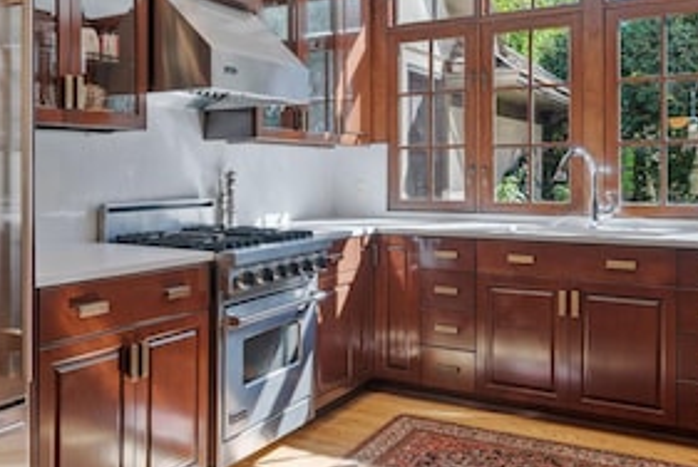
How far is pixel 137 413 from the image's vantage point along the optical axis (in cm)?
256

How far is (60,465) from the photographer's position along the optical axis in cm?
224

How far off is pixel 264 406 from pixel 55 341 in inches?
50.7

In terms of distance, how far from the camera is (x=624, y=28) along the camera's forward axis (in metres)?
4.52

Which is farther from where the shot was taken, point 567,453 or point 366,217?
point 366,217

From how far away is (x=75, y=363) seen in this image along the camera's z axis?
2.27m

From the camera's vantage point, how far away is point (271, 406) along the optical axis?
3367 mm

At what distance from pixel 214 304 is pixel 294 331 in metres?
0.66

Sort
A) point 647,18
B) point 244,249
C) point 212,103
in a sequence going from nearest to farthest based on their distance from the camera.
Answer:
1. point 244,249
2. point 212,103
3. point 647,18

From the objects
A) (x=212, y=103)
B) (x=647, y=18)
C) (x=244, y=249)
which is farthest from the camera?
(x=647, y=18)

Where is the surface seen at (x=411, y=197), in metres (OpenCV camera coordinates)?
(0.38, -0.24, 5.14)

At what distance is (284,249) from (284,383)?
604 millimetres

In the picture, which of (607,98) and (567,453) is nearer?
(567,453)

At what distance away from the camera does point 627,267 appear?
3.82m

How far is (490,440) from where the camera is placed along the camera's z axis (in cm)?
369

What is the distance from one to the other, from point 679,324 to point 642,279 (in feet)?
0.79

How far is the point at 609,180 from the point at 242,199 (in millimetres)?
2064

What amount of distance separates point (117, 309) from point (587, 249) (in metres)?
2.35

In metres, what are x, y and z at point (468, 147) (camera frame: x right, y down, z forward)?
(0.71, -0.54, 4.90)

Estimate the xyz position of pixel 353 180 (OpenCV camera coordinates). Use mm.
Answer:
(12, -361, 5185)

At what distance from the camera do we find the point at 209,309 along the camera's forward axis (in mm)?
2922

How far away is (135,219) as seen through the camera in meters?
3.39
